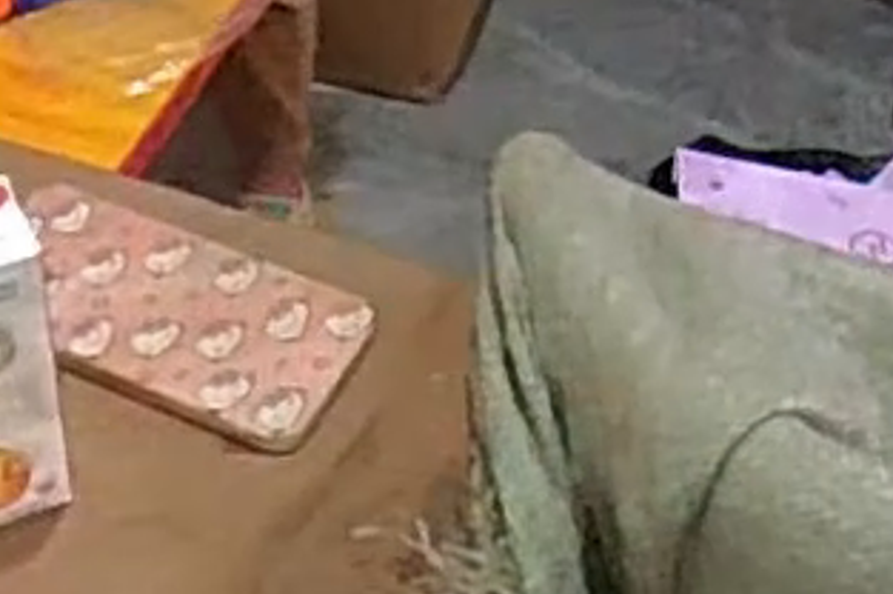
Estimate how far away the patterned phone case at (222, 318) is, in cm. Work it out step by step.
Endpoints: (26, 206), (369, 342)
Real size: about 14.7 cm
Apparent size = sqrt((369 - 26)^2 + (342 - 206)^2) = 369 px
Focal length: about 1670 px
Depth = focal length * real size / apparent size = 1670 * 14.7 / 369 = 66.5 cm
